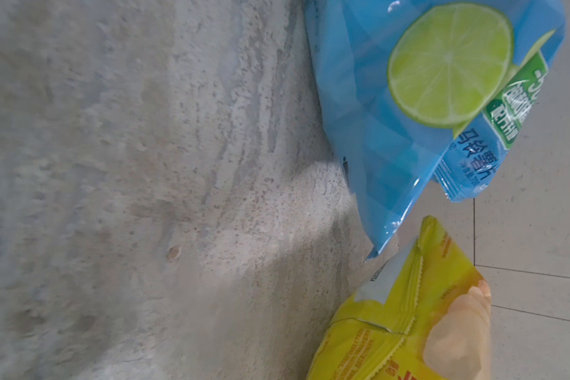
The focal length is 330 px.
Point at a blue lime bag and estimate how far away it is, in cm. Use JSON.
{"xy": [433, 8], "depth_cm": 12.8}
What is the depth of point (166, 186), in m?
0.117
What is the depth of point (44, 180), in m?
0.090
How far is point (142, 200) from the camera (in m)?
0.110
